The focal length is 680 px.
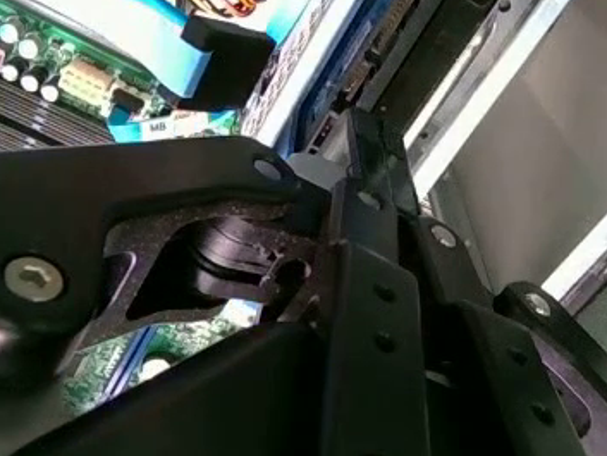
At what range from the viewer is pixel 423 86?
0.16 metres

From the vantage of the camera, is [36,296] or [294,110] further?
[294,110]

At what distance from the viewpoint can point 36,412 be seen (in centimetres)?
7.2

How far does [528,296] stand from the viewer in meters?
0.12

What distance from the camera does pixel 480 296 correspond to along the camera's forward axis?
11.7 cm

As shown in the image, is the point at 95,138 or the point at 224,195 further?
the point at 95,138

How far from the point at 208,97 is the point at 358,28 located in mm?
61

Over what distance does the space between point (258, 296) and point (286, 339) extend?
0.094 ft

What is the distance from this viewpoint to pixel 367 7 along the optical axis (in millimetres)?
152

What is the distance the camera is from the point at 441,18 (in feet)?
0.48

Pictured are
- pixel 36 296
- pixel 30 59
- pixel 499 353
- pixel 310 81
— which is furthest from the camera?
pixel 30 59

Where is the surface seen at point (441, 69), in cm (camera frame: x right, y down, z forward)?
(3.2, -3.6, 15.5)

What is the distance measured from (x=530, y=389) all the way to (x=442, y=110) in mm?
87

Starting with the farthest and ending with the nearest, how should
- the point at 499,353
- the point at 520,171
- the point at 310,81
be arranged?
the point at 520,171, the point at 310,81, the point at 499,353

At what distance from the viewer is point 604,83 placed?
0.731 ft

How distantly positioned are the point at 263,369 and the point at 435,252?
5.0 centimetres

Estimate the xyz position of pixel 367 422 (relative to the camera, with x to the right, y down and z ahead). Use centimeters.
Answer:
(0.7, 2.0, 7.2)

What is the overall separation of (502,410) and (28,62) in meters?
0.28

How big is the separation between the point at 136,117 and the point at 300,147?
158mm

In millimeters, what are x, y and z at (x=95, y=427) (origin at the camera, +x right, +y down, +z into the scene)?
(-20, 19, 66)

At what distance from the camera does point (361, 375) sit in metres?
0.08

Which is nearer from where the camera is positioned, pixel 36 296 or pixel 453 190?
pixel 36 296

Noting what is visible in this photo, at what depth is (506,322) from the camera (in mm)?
102
